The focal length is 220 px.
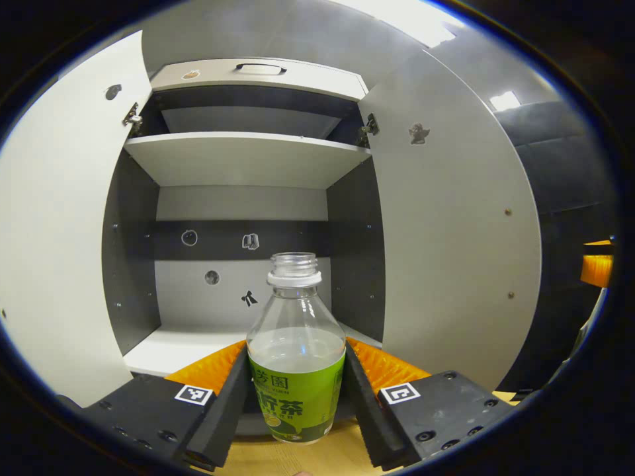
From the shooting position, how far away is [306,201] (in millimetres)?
610

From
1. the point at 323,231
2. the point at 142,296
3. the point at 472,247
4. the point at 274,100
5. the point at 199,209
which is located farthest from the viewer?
the point at 323,231

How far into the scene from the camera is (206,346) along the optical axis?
1.129ft

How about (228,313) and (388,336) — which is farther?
(228,313)

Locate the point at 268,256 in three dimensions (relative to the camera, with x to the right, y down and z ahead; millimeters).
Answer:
(-127, 56, 540)

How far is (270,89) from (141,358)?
68.4 cm

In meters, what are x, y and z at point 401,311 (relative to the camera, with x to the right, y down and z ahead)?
(0.142, 0.135, 0.313)

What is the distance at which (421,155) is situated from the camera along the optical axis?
0.931ft

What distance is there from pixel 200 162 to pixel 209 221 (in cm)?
17.9

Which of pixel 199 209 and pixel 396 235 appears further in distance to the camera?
pixel 199 209

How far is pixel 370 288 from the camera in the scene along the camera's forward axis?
0.433m

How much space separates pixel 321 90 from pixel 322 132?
205 millimetres

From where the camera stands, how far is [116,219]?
242mm

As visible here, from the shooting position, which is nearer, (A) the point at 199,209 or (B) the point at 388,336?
(B) the point at 388,336

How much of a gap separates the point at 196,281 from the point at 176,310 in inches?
4.24

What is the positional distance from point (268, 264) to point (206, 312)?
0.222m

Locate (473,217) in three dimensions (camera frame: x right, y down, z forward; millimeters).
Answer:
(195, -30, 210)

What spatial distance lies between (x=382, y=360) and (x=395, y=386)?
0.105 ft

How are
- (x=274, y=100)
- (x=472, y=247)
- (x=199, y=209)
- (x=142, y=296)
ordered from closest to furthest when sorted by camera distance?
(x=472, y=247), (x=142, y=296), (x=274, y=100), (x=199, y=209)

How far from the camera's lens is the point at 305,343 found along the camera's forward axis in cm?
10.6

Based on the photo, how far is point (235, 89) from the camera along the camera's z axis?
336mm

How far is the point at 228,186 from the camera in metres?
0.524

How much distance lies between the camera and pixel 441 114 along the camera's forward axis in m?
0.225
